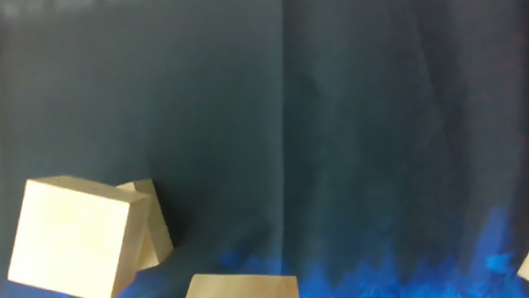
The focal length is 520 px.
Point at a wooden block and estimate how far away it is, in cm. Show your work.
Pixel: (81, 217)
Opposite edges: (18, 225), (139, 250)
Apparent span = sqrt((139 - 18)**2 + (250 - 225)**2) = 124 px
Actual span ~ 7.3 cm
Distance = focal length * actual span / apparent span = 520 * 7.3 / 124 = 30.6 cm
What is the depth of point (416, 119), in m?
0.398
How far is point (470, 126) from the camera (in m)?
0.398
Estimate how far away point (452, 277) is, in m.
0.406
